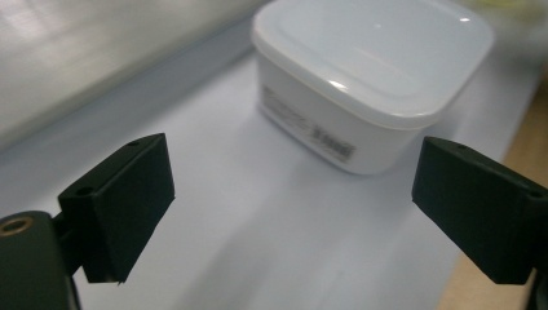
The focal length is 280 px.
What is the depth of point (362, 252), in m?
0.152
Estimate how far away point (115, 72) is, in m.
0.193
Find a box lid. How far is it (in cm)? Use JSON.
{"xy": [387, 54], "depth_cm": 15.1}
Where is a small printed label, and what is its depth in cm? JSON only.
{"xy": [335, 147], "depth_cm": 16.7}
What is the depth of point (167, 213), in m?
0.155
